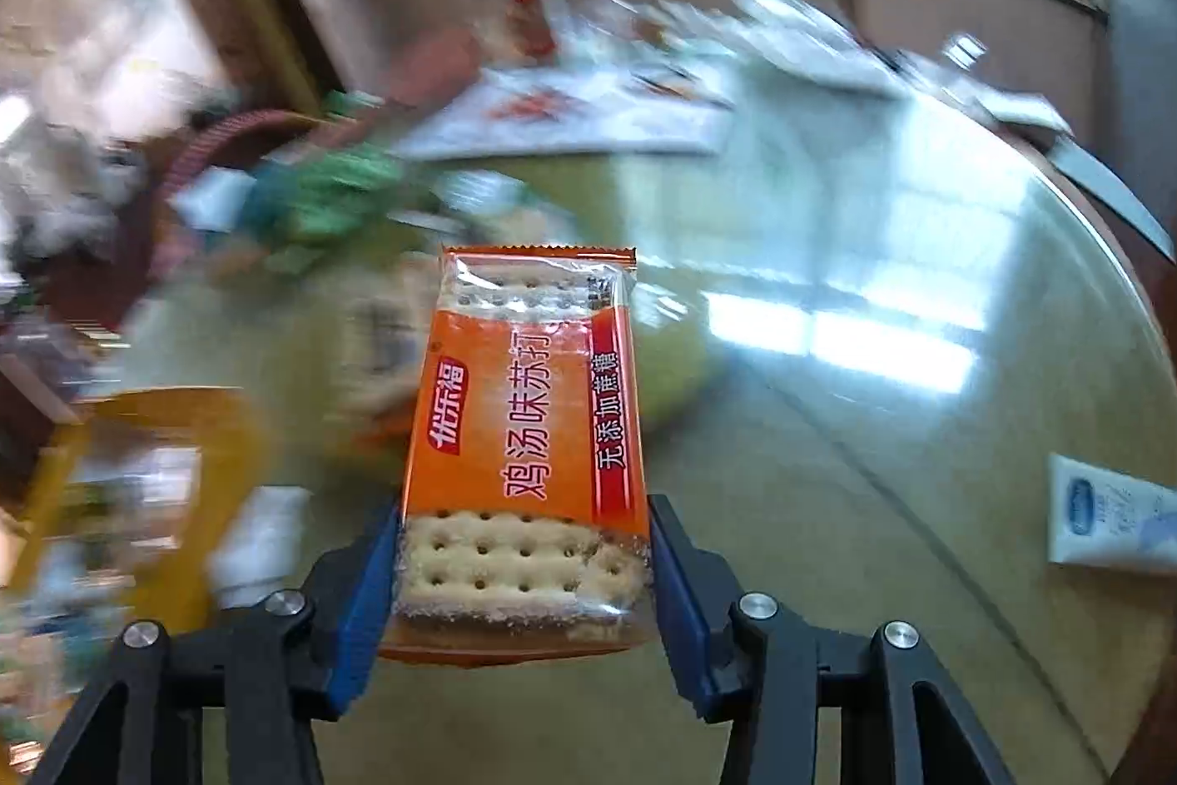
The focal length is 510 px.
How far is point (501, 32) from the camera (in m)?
0.625
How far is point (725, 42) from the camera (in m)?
0.466
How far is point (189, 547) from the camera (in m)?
0.197
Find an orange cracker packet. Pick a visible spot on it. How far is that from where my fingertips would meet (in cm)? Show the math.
Where the fingertips would meet: at (523, 519), depth ≈ 12.9 cm
Orange cracker packet: at (525, 504), depth ≈ 10.0 cm
Forward = object depth − fingertip depth = 10.0 − 12.9 = -2.9 cm
Right of the fingertips ≈ 0.0 cm
Down from the fingertips ≈ -1.1 cm
Total distance = √(forward² + right² + down²) = √((-2.9)² + 0.0² + (-1.1)²) = 3.1 cm
